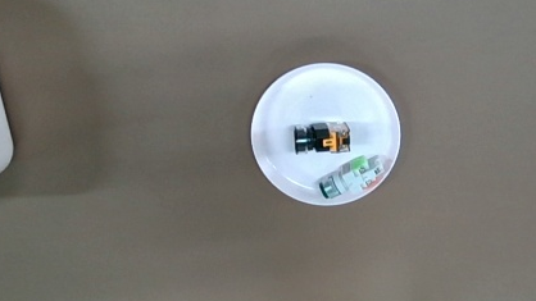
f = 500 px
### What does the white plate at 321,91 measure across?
About 18.3 cm

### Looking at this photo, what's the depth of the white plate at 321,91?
About 60.7 cm

